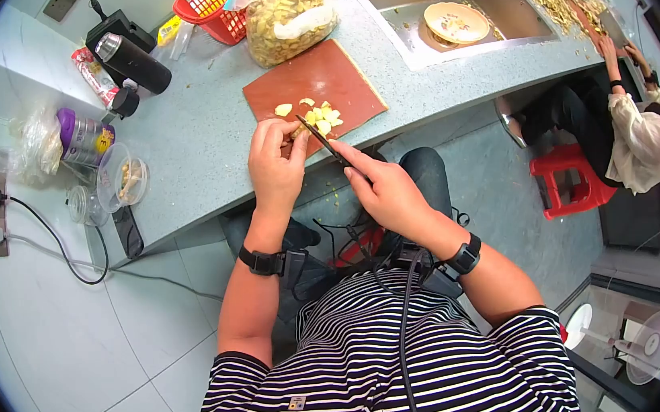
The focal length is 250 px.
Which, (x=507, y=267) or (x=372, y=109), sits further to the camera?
(x=372, y=109)

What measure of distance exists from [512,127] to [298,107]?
4.336 ft

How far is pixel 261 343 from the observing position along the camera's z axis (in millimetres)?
354

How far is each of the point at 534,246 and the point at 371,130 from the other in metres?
1.345

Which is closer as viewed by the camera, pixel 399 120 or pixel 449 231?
pixel 449 231

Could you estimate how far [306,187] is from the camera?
116.8 cm

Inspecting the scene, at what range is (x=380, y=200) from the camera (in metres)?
0.314

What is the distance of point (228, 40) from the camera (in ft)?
1.358

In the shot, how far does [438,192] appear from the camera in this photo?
585mm

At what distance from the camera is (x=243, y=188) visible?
1.358 ft

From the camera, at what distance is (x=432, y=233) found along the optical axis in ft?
1.001

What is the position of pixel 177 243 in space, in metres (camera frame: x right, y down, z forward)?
(-0.612, 0.154, 0.849)

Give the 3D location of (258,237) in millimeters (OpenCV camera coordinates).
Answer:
(-108, 49, 364)

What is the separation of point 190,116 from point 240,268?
329mm

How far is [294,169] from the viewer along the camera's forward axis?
353 millimetres

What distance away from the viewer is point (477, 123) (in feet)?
3.710

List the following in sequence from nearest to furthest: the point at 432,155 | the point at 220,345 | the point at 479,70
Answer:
the point at 220,345, the point at 479,70, the point at 432,155

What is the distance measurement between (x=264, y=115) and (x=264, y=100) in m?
0.029

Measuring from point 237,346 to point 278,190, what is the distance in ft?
0.832

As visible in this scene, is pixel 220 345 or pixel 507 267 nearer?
pixel 507 267

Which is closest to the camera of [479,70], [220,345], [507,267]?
[507,267]

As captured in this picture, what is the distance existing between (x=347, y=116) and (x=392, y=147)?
2.691 ft

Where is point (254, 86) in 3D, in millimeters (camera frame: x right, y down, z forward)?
(-138, -220, 402)
